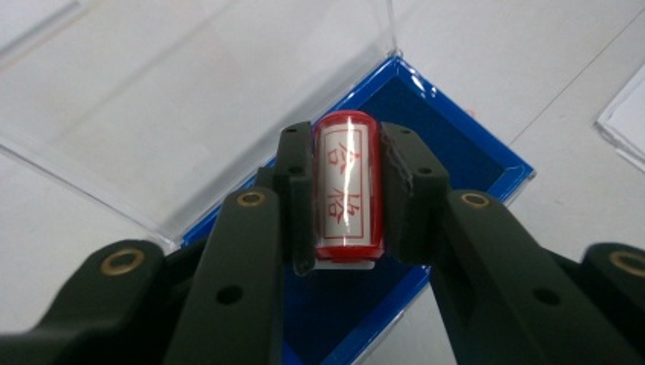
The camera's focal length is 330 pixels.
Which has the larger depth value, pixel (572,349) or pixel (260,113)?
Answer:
pixel (260,113)
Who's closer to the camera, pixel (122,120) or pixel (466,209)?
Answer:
pixel (466,209)
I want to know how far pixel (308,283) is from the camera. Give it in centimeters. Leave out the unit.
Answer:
13.3
